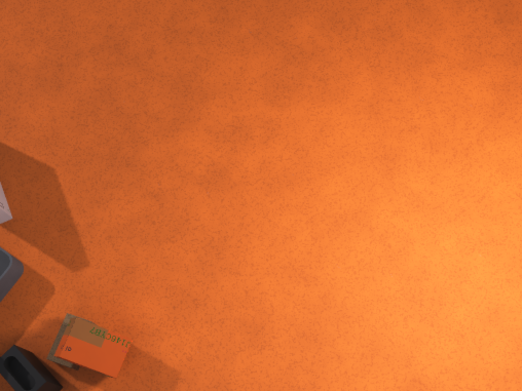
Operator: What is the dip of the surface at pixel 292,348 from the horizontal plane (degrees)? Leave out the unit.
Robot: 0
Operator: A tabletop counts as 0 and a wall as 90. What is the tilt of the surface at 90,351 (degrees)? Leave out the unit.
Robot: 31
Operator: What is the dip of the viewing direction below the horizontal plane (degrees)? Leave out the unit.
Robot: 67
